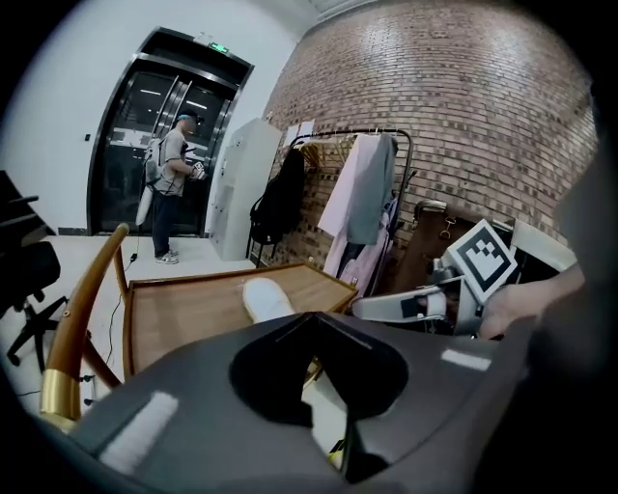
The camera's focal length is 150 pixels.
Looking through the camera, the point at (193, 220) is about 208.5 cm away.
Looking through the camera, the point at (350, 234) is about 56.6 cm away.
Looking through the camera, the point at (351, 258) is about 73.2 cm away.
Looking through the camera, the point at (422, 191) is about 76.3 cm away.
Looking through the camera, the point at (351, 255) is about 74.4 cm away.
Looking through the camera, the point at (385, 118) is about 86.0 cm away.
